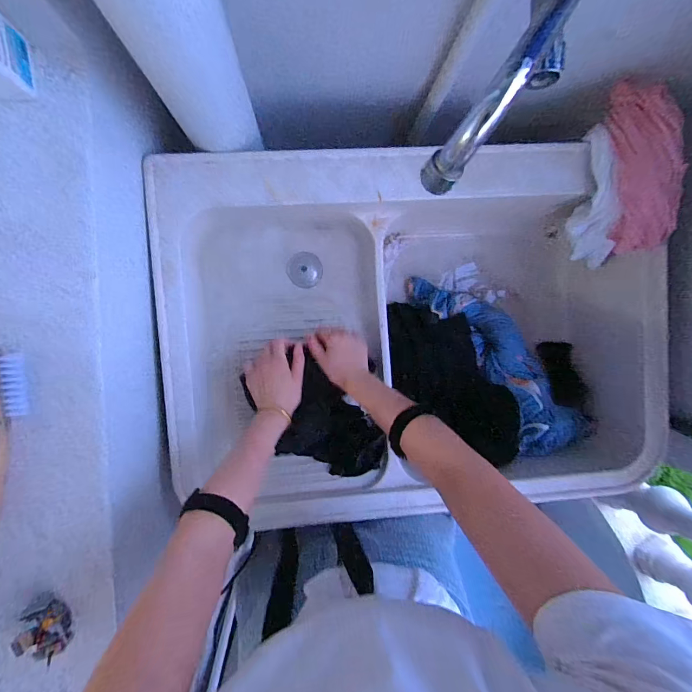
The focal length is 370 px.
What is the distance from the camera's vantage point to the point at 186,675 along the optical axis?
29.6cm

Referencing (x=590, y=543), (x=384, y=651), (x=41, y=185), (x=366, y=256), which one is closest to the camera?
(x=384, y=651)

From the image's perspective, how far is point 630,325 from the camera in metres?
0.68

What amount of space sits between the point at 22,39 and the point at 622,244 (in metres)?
0.84

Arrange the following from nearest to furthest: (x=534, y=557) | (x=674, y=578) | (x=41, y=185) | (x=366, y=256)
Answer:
(x=534, y=557) → (x=41, y=185) → (x=366, y=256) → (x=674, y=578)

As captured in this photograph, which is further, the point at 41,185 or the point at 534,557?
the point at 41,185

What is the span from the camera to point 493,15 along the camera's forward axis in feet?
1.47

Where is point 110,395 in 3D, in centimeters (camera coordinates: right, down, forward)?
(-29.4, 6.1, 46.7)

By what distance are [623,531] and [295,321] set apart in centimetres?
106.6

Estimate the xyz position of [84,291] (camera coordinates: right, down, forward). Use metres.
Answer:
(-0.310, -0.065, 0.443)

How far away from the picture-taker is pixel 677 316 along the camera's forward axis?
0.73 metres

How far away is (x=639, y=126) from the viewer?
54.9cm

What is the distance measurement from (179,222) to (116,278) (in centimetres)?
14.2

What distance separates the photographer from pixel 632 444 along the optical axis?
0.66m

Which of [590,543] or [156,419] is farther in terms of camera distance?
[590,543]

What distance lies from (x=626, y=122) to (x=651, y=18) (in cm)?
14.9

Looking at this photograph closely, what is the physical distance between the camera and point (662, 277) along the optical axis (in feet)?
2.03

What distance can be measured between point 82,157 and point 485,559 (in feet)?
2.01

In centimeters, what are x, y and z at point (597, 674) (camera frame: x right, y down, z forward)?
(14.3, 18.8, 21.3)

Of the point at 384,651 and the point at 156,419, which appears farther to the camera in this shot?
the point at 156,419

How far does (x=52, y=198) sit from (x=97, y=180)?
0.05 meters

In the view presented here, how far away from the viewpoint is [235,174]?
22.93 inches

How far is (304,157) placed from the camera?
58.7 centimetres
